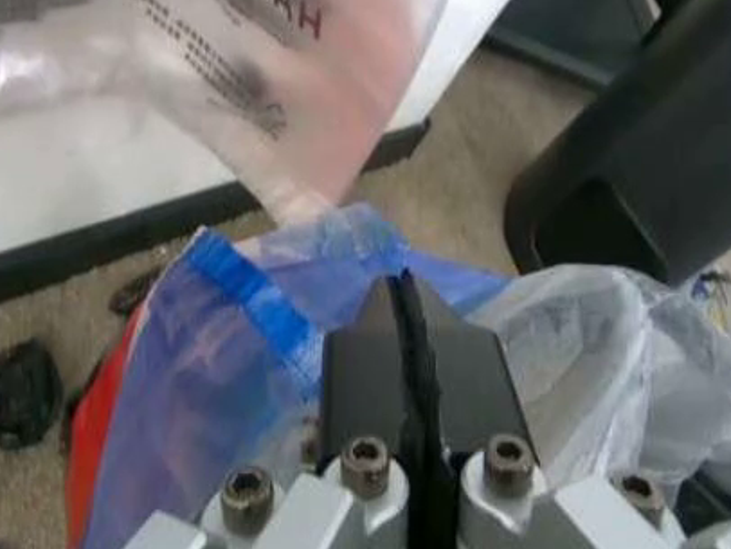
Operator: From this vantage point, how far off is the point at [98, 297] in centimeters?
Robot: I'd estimate 51.8 cm.
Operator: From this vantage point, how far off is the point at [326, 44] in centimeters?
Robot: I'd estimate 31.7 cm.
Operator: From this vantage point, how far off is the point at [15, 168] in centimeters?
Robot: I'd estimate 38.2 cm.
